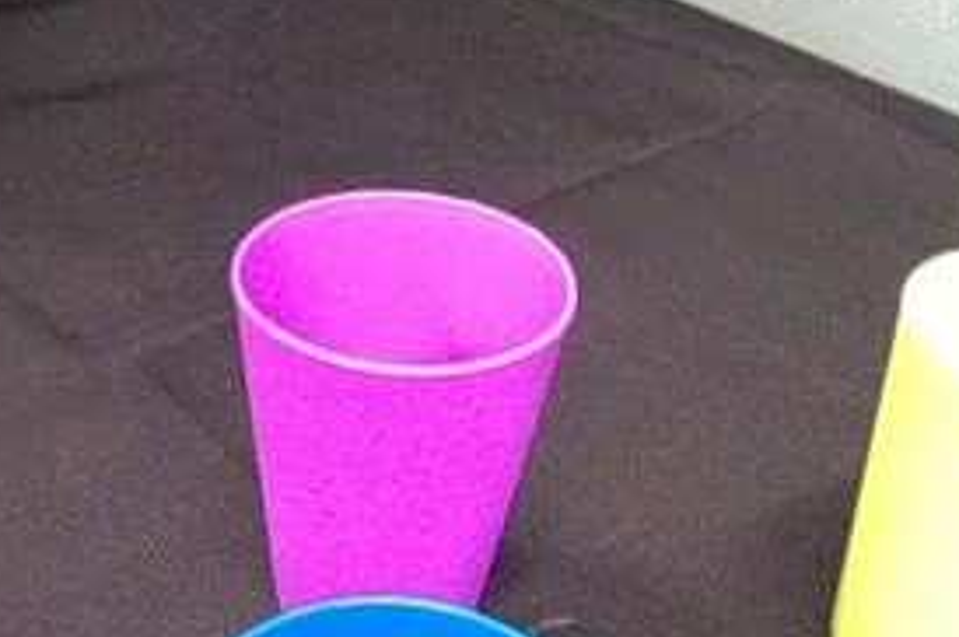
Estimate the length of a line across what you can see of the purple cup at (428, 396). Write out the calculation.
Physical size: about 5.5 cm
Edge pixels: (245, 400), (546, 394)
Apparent size = sqrt((546 - 245)^2 + (400 - 394)^2) = 301 px
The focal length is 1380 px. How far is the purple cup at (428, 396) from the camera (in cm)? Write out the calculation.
Depth = focal length * physical size / apparent size = 1380 * 5.5 / 301 = 25.2 cm
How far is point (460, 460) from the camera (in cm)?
24.6
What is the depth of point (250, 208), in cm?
44.2
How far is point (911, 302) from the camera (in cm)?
24.9
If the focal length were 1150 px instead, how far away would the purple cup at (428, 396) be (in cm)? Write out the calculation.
Depth = focal length * physical size / apparent size = 1150 * 5.5 / 301 = 21.0 cm
